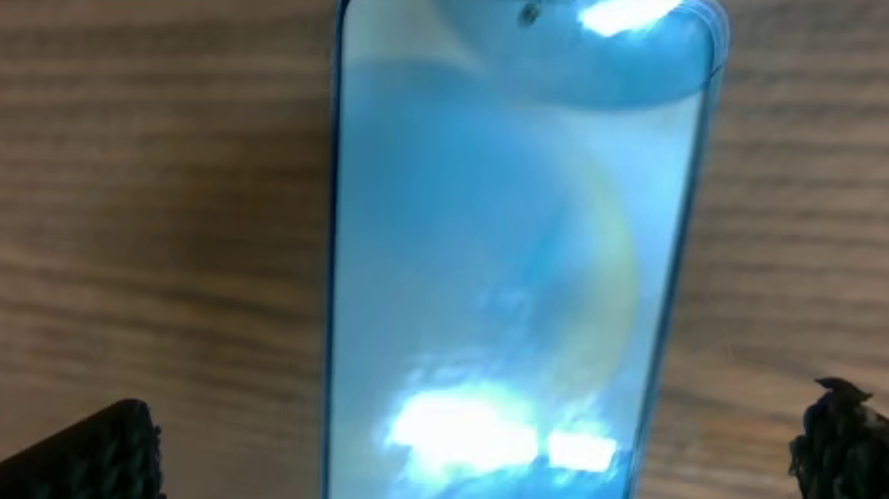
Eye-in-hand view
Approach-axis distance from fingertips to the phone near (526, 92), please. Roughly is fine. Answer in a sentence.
Moving straight along its axis, the tool tip reaches the level of the phone near (526, 92) after 0.05 m.

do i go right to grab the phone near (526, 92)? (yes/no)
yes

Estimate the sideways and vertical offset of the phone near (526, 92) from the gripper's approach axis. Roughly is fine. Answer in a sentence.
Aligning the claw with the phone near (526, 92) in the tool frame takes 0.01 m to the right and 0.04 m up.

